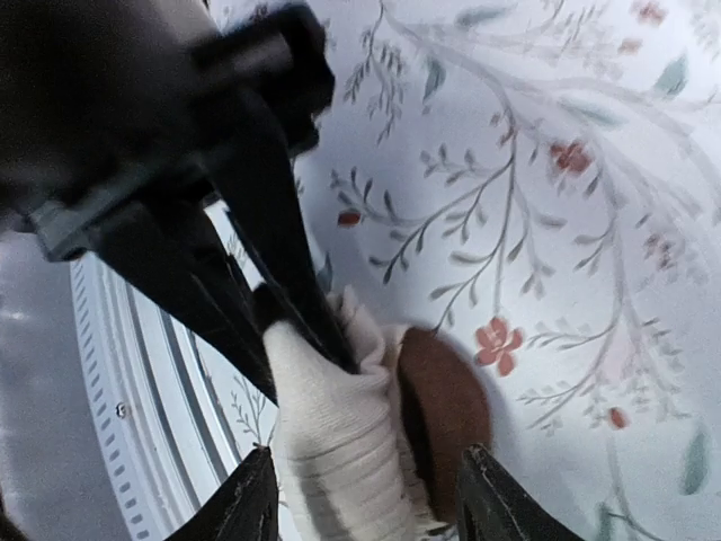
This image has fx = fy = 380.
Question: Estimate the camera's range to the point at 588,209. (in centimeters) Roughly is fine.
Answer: 12 centimeters.

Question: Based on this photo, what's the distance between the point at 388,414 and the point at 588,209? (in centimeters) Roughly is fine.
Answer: 10 centimeters.

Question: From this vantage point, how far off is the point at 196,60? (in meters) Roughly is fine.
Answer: 0.08 meters.

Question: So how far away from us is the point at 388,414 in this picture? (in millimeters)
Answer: 109 millimeters.

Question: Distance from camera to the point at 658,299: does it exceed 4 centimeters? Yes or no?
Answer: Yes.

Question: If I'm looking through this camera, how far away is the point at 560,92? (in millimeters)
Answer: 130 millimeters.

